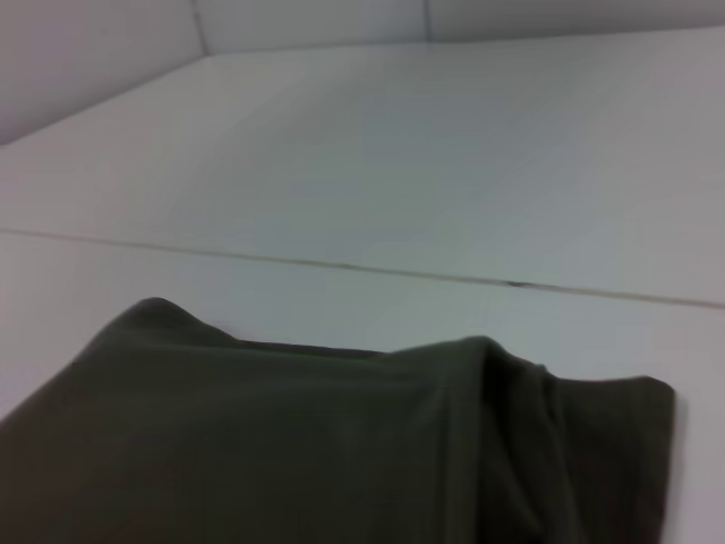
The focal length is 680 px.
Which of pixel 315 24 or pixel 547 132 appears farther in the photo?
pixel 315 24

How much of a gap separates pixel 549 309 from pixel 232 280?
0.684 ft

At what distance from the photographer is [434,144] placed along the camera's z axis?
0.625 m

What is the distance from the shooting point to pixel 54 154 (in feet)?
2.692

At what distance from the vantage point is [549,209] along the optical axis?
0.466 m

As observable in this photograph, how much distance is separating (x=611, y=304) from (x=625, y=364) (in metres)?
0.052

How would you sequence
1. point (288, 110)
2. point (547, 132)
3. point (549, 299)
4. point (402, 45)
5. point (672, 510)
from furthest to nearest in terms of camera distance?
point (402, 45)
point (288, 110)
point (547, 132)
point (549, 299)
point (672, 510)

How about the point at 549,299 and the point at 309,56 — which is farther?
the point at 309,56

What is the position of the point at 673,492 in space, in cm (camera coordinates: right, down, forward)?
(10.8, 7.8, 24.6)

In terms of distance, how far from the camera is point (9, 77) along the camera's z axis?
89.3cm

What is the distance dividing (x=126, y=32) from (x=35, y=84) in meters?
0.170

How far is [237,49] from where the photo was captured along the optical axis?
3.716ft

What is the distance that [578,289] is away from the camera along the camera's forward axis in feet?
1.220

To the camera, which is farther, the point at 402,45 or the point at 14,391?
the point at 402,45

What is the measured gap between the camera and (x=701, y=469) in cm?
25.1

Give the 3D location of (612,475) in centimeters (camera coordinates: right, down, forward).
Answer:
(8.8, 7.4, 25.3)

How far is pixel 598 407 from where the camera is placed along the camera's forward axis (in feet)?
0.919

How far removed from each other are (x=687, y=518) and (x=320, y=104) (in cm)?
67.3

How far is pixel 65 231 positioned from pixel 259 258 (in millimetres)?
218

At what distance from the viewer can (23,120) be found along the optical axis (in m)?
0.919

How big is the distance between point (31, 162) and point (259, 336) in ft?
1.843

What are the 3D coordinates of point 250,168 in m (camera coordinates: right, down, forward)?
(-0.114, -0.101, 0.658)

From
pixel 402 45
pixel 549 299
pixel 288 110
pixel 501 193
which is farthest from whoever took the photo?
pixel 402 45
